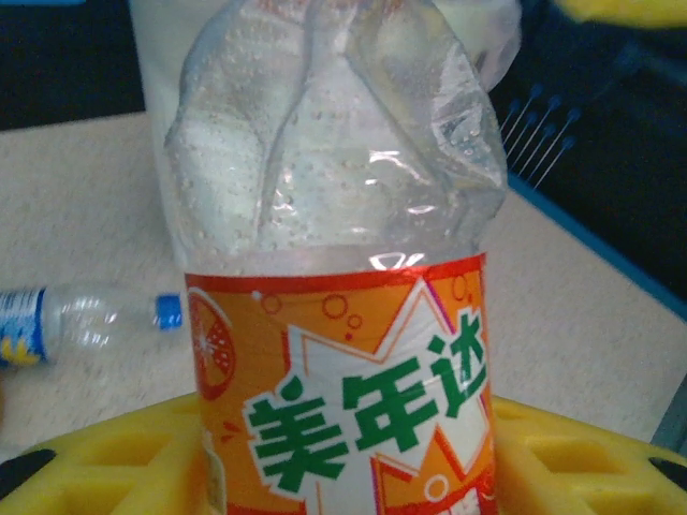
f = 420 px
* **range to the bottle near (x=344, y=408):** 2.0 in
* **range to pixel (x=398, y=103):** 2.8 in
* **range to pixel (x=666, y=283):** 24.6 in
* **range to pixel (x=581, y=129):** 25.3 in
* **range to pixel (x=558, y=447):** 2.7 in
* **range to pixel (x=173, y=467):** 2.4 in
